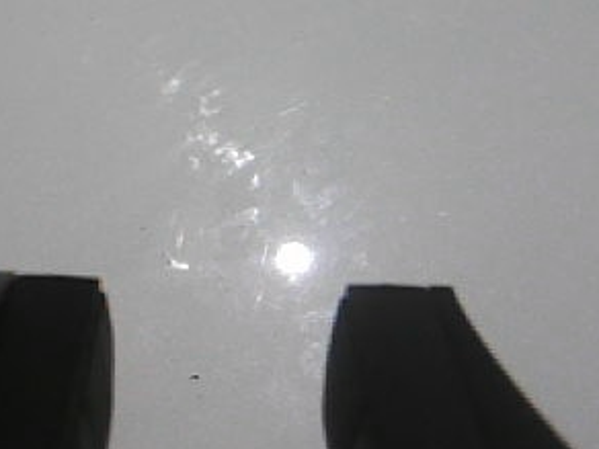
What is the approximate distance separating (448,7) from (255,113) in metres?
0.104

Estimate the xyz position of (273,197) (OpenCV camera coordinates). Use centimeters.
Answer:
(-1.1, -1.1, 42.0)

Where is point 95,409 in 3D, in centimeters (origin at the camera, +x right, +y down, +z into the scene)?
(-2.1, 1.9, 10.3)

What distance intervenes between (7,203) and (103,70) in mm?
81

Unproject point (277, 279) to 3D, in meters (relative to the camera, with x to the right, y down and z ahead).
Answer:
(-0.009, 0.022, 0.400)

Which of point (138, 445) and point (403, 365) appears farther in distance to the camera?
point (138, 445)

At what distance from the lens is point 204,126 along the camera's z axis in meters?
0.445

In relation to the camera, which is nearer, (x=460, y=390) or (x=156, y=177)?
(x=460, y=390)

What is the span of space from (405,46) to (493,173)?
0.078 metres

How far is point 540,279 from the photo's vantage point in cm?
38.9

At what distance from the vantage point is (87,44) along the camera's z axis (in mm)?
480

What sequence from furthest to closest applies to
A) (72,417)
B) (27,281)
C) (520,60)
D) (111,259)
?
(520,60), (111,259), (27,281), (72,417)

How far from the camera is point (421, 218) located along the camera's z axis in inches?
16.08

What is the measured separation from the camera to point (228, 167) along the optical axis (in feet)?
1.416

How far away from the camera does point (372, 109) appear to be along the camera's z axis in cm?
43.9

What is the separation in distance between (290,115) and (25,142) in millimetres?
122

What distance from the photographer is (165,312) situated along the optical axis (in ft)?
1.305

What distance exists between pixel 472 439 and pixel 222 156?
0.350 metres

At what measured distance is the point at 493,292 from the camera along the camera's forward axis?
38.8 cm

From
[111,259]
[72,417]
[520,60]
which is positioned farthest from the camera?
[520,60]

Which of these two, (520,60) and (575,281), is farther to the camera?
(520,60)

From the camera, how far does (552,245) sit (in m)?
0.396

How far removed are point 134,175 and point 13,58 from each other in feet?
0.333
